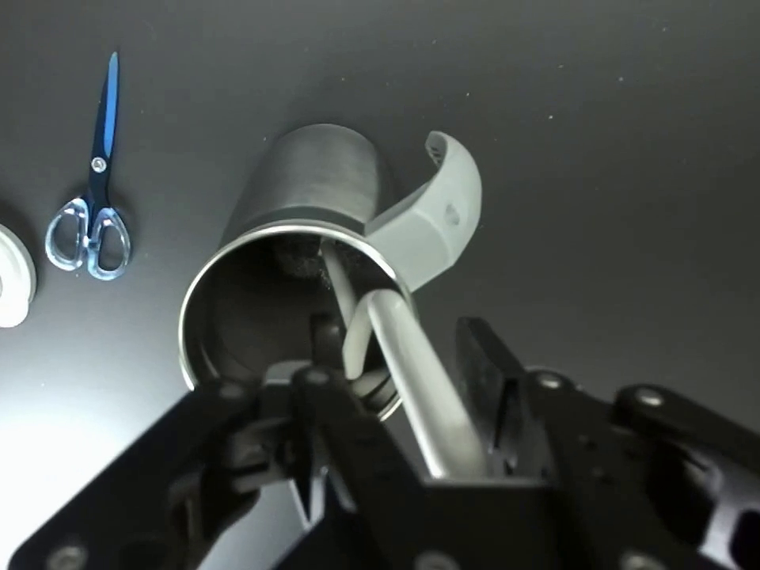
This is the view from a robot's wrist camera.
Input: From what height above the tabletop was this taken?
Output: 0.41 meters
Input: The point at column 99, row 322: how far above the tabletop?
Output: 0.00 meters
